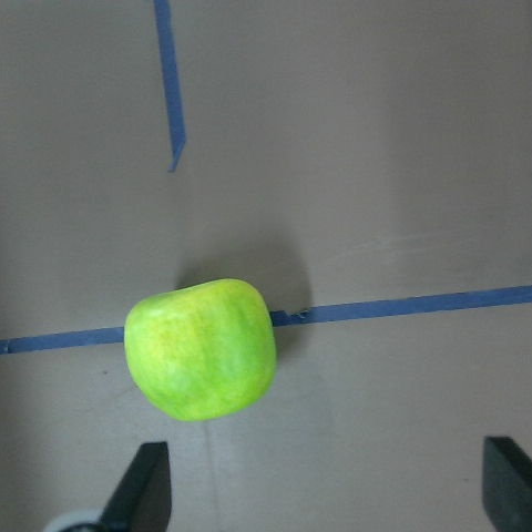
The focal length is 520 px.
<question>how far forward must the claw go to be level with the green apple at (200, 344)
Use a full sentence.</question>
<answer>Along the gripper's pointing direction, the green apple at (200, 344) lies ahead of the fingertips by 3.8 in.</answer>
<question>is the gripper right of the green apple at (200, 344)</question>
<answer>yep</answer>
